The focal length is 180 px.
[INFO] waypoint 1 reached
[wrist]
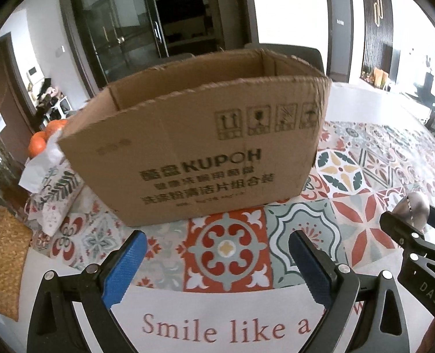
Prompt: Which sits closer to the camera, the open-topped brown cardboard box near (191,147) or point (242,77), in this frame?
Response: The open-topped brown cardboard box near (191,147) is closer to the camera.

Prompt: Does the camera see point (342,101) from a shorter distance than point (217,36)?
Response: yep

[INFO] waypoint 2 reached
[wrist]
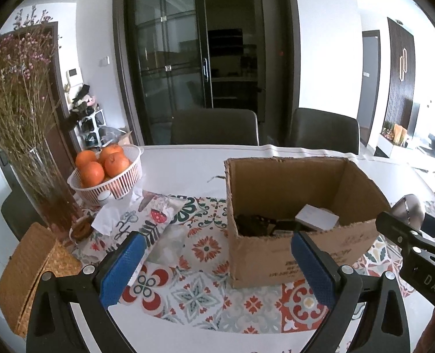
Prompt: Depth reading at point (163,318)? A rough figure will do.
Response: Depth: 8 inches.

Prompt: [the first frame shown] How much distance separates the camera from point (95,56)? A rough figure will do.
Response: Roughly 41 inches.

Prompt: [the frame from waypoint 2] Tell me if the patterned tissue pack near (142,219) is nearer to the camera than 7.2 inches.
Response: nope

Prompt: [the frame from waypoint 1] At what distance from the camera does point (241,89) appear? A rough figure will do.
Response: 4 inches from the camera.

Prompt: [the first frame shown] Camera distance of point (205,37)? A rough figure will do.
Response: 91 inches or so.

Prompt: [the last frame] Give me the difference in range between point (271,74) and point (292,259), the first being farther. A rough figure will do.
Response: 45 inches more distance.

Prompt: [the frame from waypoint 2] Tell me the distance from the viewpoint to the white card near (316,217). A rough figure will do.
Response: Approximately 11 inches.

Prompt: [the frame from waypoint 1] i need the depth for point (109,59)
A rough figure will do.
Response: Approximately 44 inches.

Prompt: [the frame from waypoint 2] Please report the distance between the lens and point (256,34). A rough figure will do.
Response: 46 inches or so.

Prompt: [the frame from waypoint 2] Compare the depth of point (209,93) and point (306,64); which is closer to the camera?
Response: Point (306,64) is in front.

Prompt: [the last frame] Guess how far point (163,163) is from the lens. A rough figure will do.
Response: The camera is 23 inches from point (163,163).

